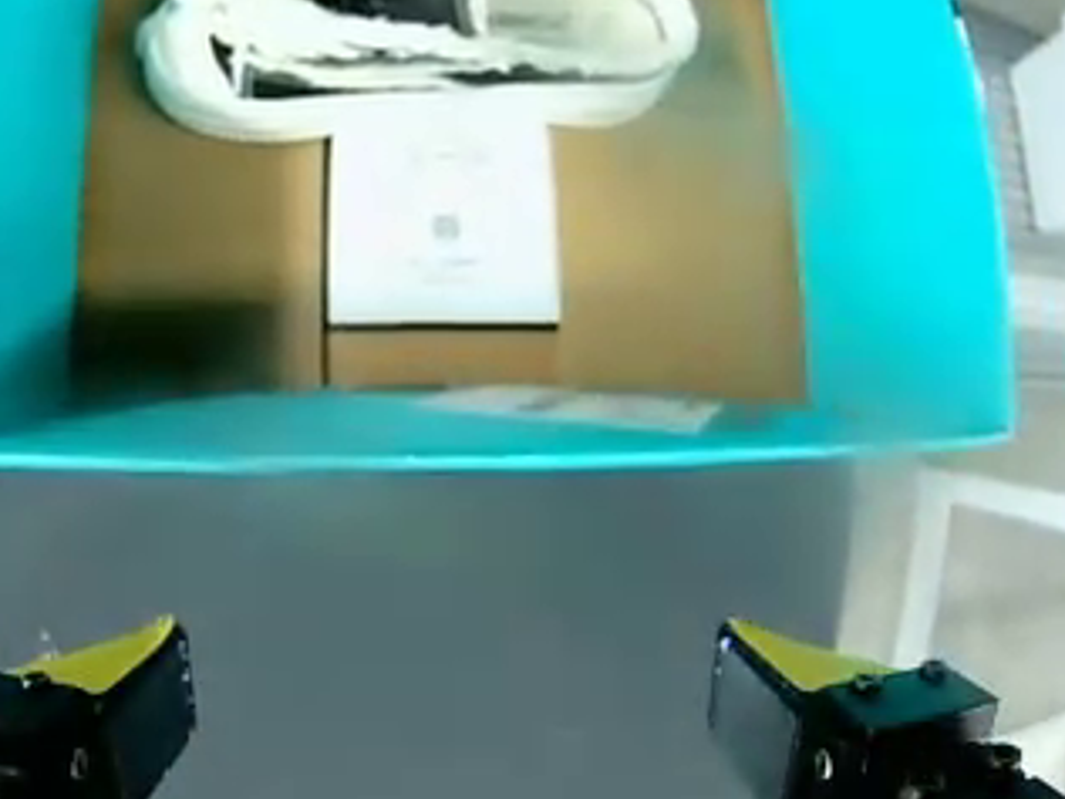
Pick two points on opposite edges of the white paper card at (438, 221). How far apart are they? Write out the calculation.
Actual size ≈ 11.1 cm
Edge pixels: (330, 223), (553, 219)
Size in pixels = √((553 − 330)² + (223 − 219)²) = 223 px
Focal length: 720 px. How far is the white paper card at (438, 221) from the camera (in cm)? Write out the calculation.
Distance = focal length × actual size / size in pixels = 720 × 11.1 / 223 = 35.8 cm
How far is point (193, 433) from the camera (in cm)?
23.4
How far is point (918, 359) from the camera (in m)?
0.250
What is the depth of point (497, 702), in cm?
35.2
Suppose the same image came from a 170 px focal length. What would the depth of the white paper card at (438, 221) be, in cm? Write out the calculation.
Distance = focal length × actual size / size in pixels = 170 × 11.1 / 223 = 8.5 cm
